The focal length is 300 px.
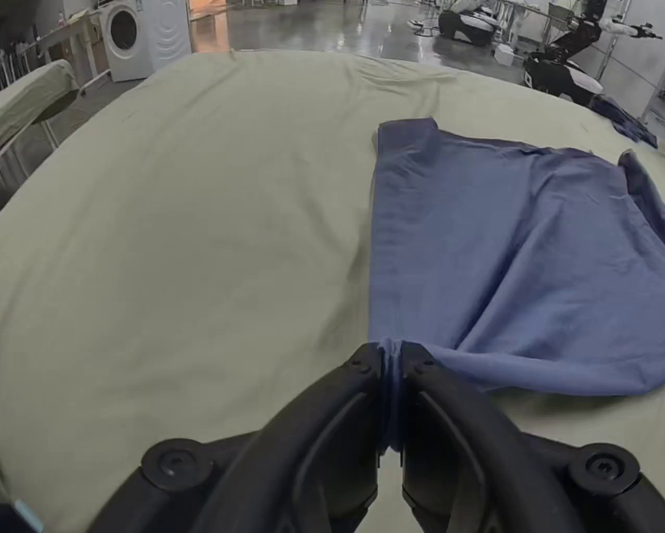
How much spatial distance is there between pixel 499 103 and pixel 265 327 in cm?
68.9

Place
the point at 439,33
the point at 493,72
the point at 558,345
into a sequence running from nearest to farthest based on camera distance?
1. the point at 558,345
2. the point at 493,72
3. the point at 439,33

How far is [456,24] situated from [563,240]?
3.843 meters

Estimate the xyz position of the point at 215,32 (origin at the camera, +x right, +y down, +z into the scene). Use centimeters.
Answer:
(-177.4, -299.7, 297.6)

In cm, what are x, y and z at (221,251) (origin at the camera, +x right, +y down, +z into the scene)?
(-11.5, -1.2, 29.6)

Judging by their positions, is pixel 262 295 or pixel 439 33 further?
pixel 439 33

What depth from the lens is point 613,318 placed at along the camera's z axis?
7.99 inches

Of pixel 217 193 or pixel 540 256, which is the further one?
pixel 217 193

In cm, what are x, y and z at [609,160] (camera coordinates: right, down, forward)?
(61.7, -22.1, 42.7)

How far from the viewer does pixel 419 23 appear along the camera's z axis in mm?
2885

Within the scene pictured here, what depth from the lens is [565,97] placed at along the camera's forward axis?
1568 mm

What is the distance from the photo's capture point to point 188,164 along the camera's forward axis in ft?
1.259

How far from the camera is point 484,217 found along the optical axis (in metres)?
0.278

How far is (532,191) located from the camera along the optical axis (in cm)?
30.5

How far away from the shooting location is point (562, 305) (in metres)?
0.216

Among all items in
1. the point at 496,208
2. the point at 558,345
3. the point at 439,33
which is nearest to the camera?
the point at 558,345

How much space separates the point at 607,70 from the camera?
5.427 feet

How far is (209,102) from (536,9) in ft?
12.756

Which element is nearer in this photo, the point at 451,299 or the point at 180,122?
the point at 451,299

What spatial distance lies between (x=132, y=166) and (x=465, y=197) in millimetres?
485

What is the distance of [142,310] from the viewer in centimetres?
25.6

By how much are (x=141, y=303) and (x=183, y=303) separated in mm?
49

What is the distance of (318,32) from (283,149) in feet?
11.420
